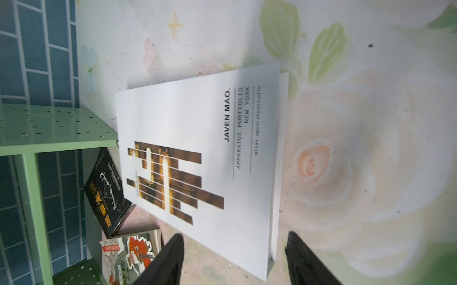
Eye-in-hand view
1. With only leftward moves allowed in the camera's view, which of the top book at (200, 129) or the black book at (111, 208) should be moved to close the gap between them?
the top book
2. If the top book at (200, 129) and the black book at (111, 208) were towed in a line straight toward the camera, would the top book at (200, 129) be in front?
yes
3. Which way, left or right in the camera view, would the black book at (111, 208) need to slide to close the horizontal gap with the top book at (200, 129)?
right
